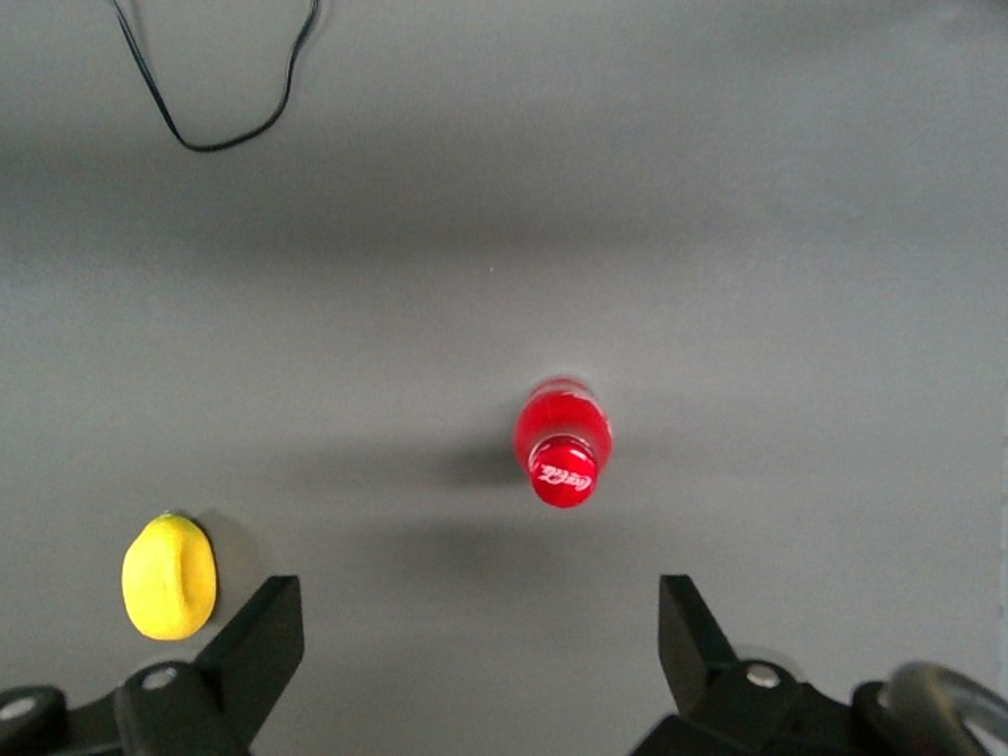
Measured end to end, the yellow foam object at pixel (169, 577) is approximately 0.083 m.
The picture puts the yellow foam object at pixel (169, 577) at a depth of 0.397 m.
